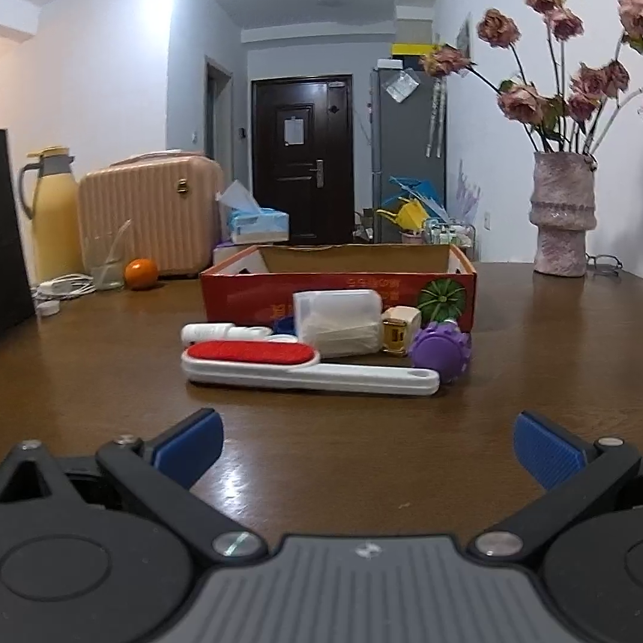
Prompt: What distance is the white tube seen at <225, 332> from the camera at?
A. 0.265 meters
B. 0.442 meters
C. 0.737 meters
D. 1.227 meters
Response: B

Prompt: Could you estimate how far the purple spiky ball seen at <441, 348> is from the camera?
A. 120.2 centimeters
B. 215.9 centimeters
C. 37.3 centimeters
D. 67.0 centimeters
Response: C

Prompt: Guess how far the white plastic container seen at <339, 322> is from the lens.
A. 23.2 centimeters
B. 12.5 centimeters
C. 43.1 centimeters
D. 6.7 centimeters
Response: C

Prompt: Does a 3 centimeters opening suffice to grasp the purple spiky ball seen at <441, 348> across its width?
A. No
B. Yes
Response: A

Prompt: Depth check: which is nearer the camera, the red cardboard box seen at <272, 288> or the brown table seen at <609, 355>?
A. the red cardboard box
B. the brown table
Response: B

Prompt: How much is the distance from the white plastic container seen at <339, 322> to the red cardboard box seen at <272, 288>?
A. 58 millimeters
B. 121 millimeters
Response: B

